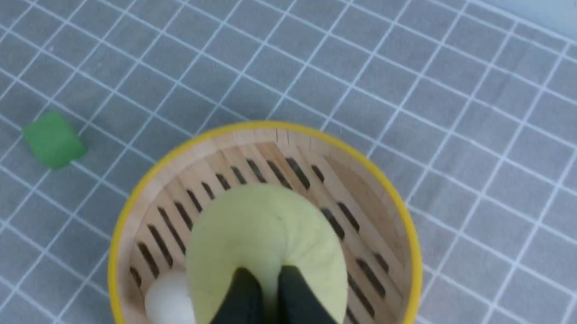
Query: How much is the width of the green cube (millimeters)?
Result: 41
Query: What's the depth of the green cube in this frame (millimeters)?
Result: 441
